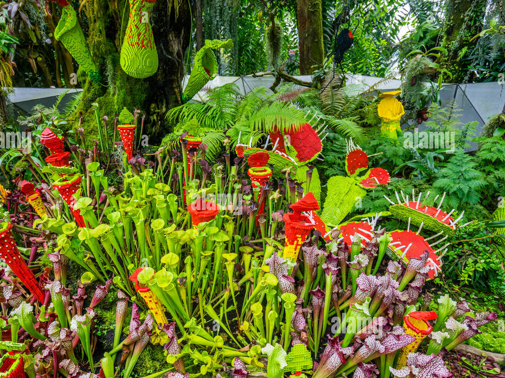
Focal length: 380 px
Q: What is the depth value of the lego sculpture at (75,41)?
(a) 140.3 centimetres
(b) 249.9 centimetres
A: b
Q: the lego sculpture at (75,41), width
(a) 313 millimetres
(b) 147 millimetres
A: b
